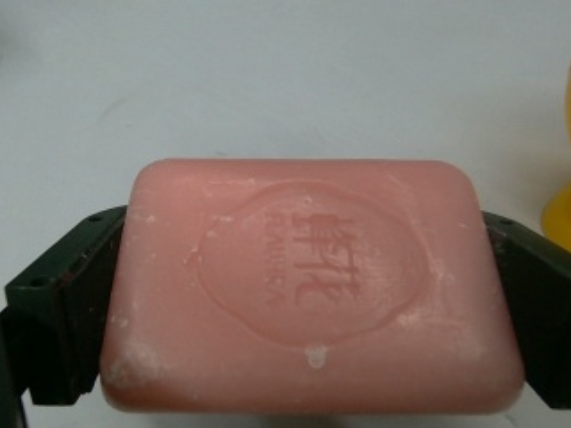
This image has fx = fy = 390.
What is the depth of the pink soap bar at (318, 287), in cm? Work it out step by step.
Actual size ~ 7.2 cm
Edge pixels: (115, 287), (498, 287)
Apparent size = 498 - 115 = 383 px
Depth = focal length * actual size / apparent size = 390 * 7.2 / 383 = 7.3 cm
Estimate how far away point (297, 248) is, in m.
0.07
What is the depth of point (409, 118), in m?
0.18
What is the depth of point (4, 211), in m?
0.17
